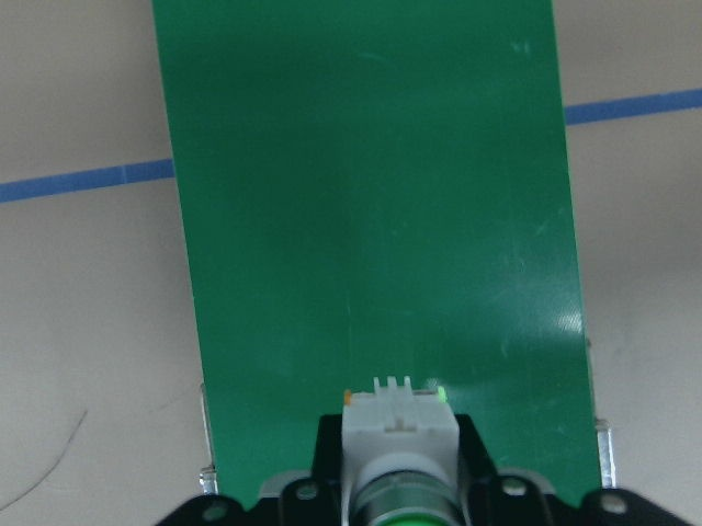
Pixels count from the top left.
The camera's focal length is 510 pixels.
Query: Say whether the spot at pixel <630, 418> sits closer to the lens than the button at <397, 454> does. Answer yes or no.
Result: No.
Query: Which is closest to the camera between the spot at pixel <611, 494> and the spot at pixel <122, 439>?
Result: The spot at pixel <611, 494>.
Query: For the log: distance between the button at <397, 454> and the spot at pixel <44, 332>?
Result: Roughly 0.222 meters.
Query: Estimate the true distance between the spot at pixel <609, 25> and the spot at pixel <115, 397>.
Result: Roughly 0.324 meters.
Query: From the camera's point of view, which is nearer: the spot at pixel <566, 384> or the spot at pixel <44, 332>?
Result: The spot at pixel <566, 384>.
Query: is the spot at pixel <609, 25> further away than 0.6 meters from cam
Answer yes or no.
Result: No.
